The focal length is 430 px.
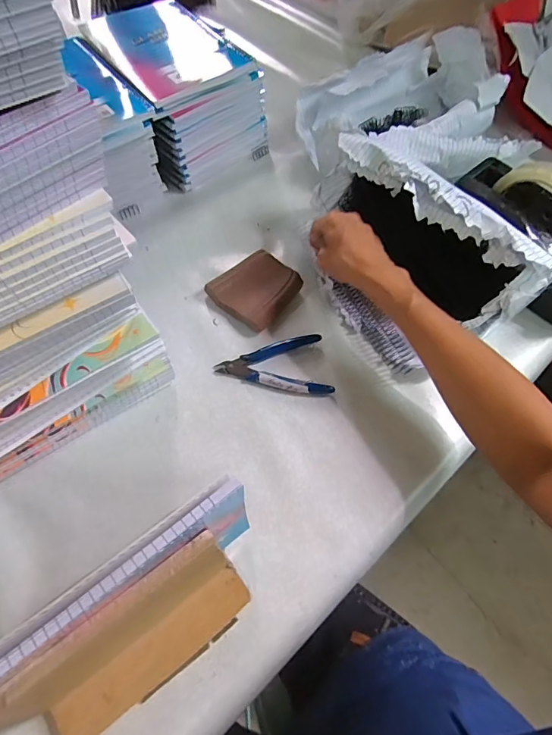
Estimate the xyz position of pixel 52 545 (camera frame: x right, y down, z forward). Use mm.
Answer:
(-195, 156, 378)

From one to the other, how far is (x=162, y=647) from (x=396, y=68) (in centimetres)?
77.2

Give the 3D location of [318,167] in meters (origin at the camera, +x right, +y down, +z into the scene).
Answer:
(0.062, -0.294, 0.633)

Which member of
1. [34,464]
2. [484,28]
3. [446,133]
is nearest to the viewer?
[34,464]

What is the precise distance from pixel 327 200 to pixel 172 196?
0.218 meters

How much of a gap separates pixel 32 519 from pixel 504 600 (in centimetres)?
117.9

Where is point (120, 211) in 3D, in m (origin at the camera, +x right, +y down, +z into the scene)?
(-0.210, -0.210, 0.584)

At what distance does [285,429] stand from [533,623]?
106.1 cm

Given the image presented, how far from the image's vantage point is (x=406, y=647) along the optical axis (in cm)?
46.5

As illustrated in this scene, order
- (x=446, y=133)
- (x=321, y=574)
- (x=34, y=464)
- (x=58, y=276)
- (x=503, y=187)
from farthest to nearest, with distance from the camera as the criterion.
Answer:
1. (x=446, y=133)
2. (x=503, y=187)
3. (x=34, y=464)
4. (x=321, y=574)
5. (x=58, y=276)

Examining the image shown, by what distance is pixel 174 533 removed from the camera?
0.239 meters

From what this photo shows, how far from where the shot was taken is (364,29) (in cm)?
75.6

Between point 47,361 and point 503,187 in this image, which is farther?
point 503,187

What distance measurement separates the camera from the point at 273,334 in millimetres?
492

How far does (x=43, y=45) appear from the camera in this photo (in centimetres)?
19.5

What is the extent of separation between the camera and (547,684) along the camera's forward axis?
1.026 meters

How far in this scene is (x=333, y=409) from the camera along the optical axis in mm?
451

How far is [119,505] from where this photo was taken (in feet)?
1.310

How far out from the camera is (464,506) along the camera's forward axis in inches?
46.93

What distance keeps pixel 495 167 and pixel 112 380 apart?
492 millimetres

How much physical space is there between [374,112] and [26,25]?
0.586 m

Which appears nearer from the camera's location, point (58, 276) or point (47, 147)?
point (47, 147)

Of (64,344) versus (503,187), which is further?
(503,187)
